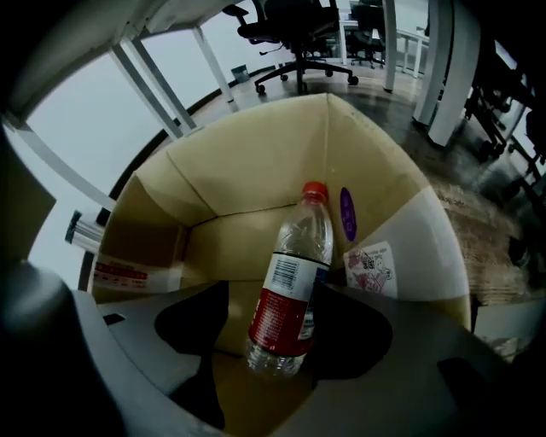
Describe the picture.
A gripper's view of a clear bottle with a red cap and a red and white label in an open cardboard box, with office chairs and white table legs in the background.
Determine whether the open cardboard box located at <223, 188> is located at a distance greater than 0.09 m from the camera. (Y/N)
Y
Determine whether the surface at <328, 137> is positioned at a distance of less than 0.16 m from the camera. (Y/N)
Y
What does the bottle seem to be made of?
Clear plastic
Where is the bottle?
The bottle is inside the open cardboard box, between the gripper's dark fingers.
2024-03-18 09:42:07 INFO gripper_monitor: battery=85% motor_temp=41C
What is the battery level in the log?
85%
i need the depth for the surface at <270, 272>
0.120 m
